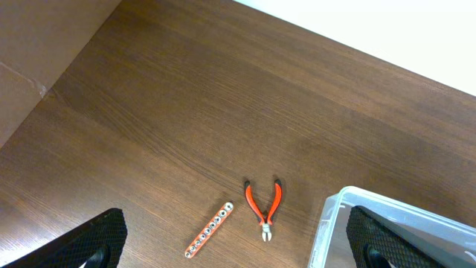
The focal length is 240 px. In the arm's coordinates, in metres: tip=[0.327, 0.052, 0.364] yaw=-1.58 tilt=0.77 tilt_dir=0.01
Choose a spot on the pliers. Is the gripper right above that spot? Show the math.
Pliers: pixel (265, 219)
Going straight down, the gripper lands at: (240, 215)
Offset right in the image ≈ 0.045 m
Offset up in the image ≈ -0.008 m
Image right, in the arm's axes = (cos(yaw), sin(yaw)) = (cos(-1.58), sin(-1.58)) = (-0.009, -1.000)
Image up, in the arm's axes = (-sin(yaw), cos(yaw)) = (1.000, -0.009)
Move = offset right · image right + offset up · image up = 0.045 · (-0.009, -1.000) + (-0.008) · (1.000, -0.009) = (-0.008, -0.045) m
Goal = tip + move = (0.327, 0.052) + (-0.008, -0.045) = (0.319, 0.007) m
Length of the move = √((-0.008)² + (-0.045)²) = 0.046 m
Lined up (within 0.02 m)? 0.046 ≥ 0.02, so no
